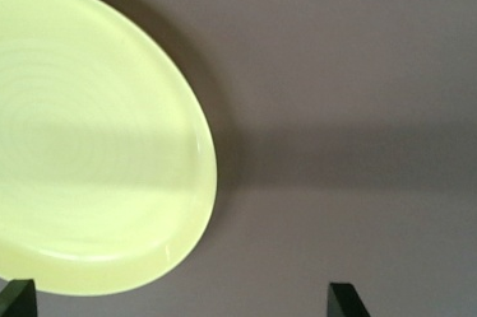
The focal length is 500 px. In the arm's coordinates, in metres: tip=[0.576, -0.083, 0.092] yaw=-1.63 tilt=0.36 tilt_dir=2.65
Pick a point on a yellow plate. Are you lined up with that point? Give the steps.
Yellow plate: pixel (33, 129)
Going straight down, the gripper lands at: (225, 151)
Error right in the image ≈ -0.101 m
Error up in the image ≈ 0.008 m
Image right, in the arm's axes = (cos(yaw), sin(yaw)) = (cos(-1.63), sin(-1.63)) = (-0.059, -0.998)
Image up, in the arm's axes = (-sin(yaw), cos(yaw)) = (0.998, -0.059)
Move = error right × image right + error up × image up = -0.101 × (-0.059, -0.998) + 0.008 × (0.998, -0.059) = (0.014, 0.100) m
Target = tip + move = (0.576, -0.083) + (0.014, 0.100) = (0.590, 0.017) m
Length of the move = √(0.014² + 0.100²) = 0.101 m
Lined up (within 0.02 m)? 0.101 ≥ 0.02, so no
